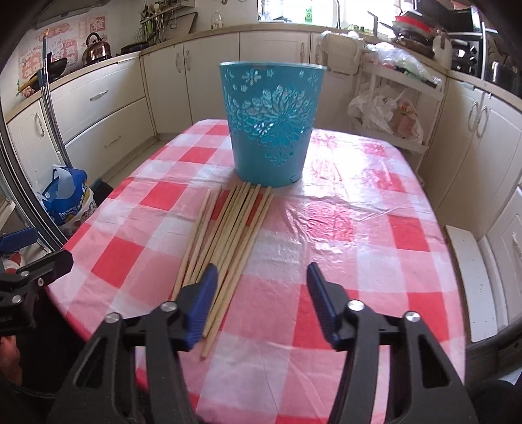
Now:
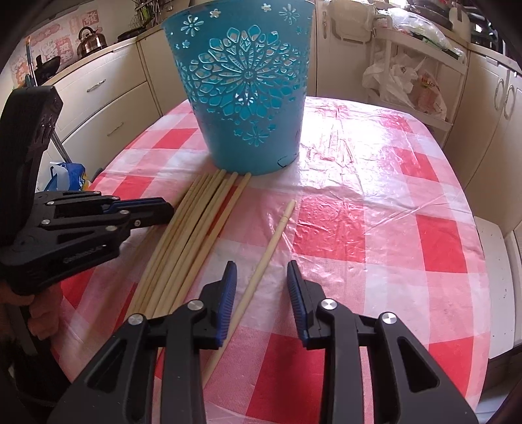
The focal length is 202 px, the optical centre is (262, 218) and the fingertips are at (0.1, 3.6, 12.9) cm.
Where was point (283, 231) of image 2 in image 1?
[299, 223]
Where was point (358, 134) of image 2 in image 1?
[344, 159]
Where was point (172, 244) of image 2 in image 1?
[219, 232]
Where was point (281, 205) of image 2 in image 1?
[295, 207]
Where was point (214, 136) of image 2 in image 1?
[243, 157]
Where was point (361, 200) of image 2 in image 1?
[349, 205]
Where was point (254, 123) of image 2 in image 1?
[280, 150]
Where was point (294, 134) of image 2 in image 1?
[303, 159]
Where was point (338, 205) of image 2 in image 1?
[333, 208]
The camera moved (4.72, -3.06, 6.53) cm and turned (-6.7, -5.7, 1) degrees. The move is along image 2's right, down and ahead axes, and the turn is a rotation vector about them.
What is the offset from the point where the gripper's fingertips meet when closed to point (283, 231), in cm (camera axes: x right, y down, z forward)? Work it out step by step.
Same point in image 1: (299, 223)
Lens distortion: small
Corrected for the turn = (299, 223) rotated by (6.7, 5.7, -1) degrees = (320, 198)
Parallax in x = 320 - 283 = 37 px
Pixels from centre = 320 - 262 = 58 px
Depth = (focal length × move right - pixels from centre × move ahead) / parallax = (202 × 4.72 - 58 × 6.53) / 37 = (953.44 - 378.74) / 37 = 574.7 / 37 = 15.5 cm
Right of the camera = (x - centre x) × depth / focal length = (283 - 262) × 15.5 / 202 = 1.6 cm
Down from the camera = (y - centre y) × depth / focal length = (231 - 218) × 15.5 / 202 = 1.0 cm
From the fingertips = (right, down, depth) - fingertips = (1.6, 1.0, 15.5) - (0.1, 3.6, 12.9) = (1.5, -2.6, 2.6) cm
Would the fingertips close on that exact spot? no
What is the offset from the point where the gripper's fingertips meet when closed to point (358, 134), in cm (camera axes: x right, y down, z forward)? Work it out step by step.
Same point in image 1: (344, 159)
Lens distortion: too large to triangulate
Depth by eye ≈ 22.8 cm
Right of the camera ≈ 12.7 cm
Down from the camera ≈ -11.1 cm
From the fingertips = (right, down, depth) - fingertips = (12.7, -11.1, 22.8) - (0.1, 3.6, 12.9) = (12.6, -14.7, 9.9) cm
Would the fingertips close on that exact spot? no
